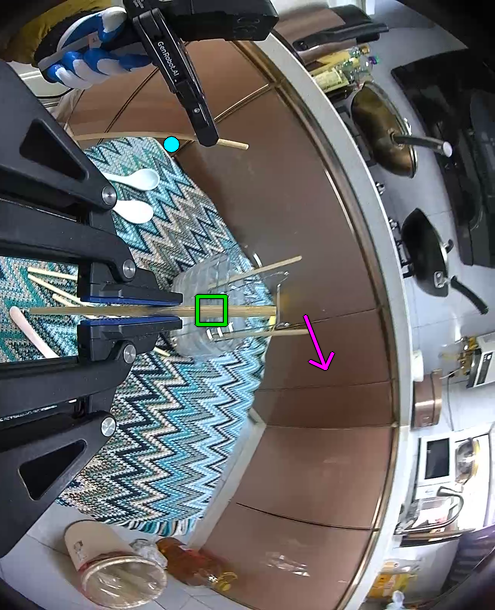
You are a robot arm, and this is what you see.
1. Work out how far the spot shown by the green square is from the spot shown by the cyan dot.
About 558 millimeters.
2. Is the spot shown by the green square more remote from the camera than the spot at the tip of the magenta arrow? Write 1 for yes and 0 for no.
0
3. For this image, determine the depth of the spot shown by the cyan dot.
Somewhere near 463 millimeters.
